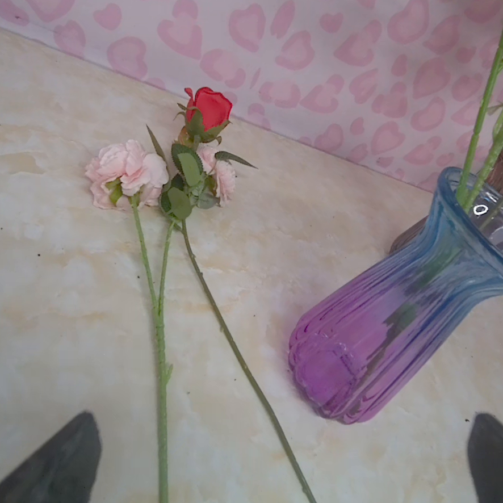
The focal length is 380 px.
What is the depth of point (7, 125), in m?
0.389
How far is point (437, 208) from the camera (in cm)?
25.7
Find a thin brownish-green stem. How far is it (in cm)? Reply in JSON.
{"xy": [209, 294], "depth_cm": 37.4}
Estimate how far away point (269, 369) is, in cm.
35.8
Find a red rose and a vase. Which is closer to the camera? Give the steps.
Red rose: at (209, 103), depth ≈ 44.0 cm
Vase: at (375, 330), depth ≈ 30.3 cm
Depths: 30.3 < 44.0
Closer: vase
